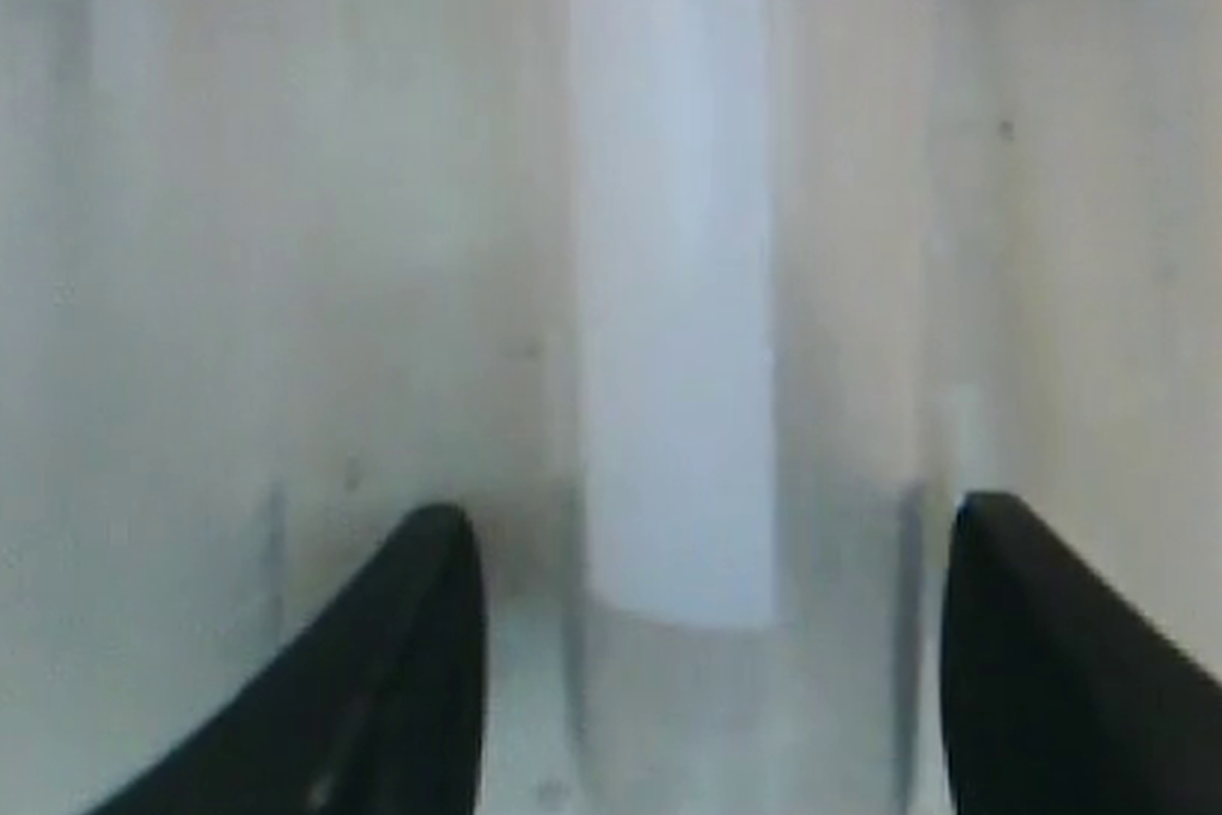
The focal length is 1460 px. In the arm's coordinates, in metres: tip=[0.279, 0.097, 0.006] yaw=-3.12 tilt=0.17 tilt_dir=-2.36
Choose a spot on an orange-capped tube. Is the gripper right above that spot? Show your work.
Orange-capped tube: pixel (723, 316)
Spot straight below the gripper: (705, 608)
Offset right in the image ≈ 0.000 m
Offset up in the image ≈ 0.027 m
Image right, in the arm's axes = (cos(yaw), sin(yaw)) = (cos(-3.12), sin(-3.12)) = (-1.000, -0.022)
Image up, in the arm's axes = (-sin(yaw), cos(yaw)) = (0.022, -1.000)
Move = offset right × image right + offset up × image up = 0.000 × (-1.000, -0.022) + 0.027 × (0.022, -1.000) = (0.001, -0.027) m
New position = tip + move = (0.279, 0.097) + (0.001, -0.027) = (0.280, 0.070) m
Distance to move = √(0.001² + (-0.027)²) = 0.027 m
Lined up (within 0.02 m)? 0.027 ≥ 0.02, so no
